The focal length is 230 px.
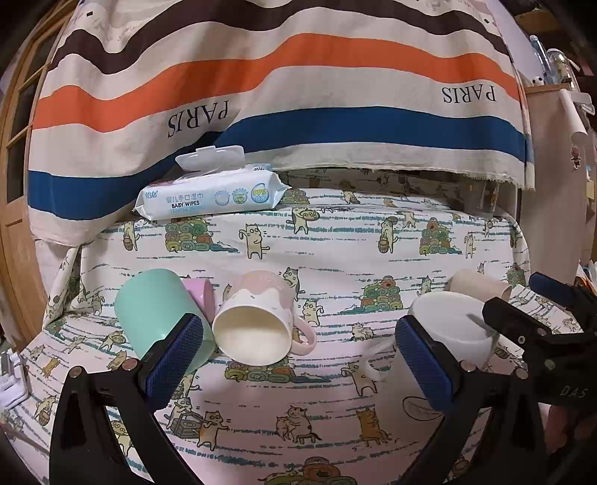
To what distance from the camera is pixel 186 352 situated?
88 millimetres

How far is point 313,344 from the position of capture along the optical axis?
0.830 ft

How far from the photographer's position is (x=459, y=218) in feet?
1.146

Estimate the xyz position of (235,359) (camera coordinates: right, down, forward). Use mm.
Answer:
(-69, 123, 229)

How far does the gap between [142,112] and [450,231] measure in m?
0.523

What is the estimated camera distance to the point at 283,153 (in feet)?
1.227

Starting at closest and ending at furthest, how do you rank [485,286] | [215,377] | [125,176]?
[215,377]
[125,176]
[485,286]

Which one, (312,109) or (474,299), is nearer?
(474,299)

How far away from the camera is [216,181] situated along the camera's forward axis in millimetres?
282

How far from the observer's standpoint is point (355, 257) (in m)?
0.337

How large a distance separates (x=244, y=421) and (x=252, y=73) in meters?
0.481

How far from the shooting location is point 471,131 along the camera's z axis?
296 mm

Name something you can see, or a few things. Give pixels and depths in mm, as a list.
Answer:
- mint cup (157, 317): 177 mm
- small pink cup (202, 294): 277 mm
- striped hanging cloth (299, 93): 306 mm
- pink-and-cream mug (258, 321): 239 mm

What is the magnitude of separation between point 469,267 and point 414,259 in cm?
15.3

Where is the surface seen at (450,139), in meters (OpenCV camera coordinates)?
(0.297, -0.212, 0.332)

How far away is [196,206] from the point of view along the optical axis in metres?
0.284

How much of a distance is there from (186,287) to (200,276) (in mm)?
49

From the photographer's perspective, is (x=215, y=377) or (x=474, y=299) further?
(x=215, y=377)
